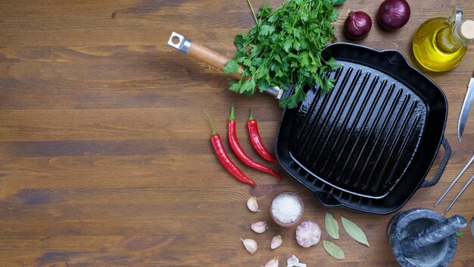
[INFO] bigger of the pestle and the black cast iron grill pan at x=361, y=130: black cast iron grill pan
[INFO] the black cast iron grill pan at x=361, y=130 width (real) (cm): 27
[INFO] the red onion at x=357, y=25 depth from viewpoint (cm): 109
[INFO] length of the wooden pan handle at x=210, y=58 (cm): 20
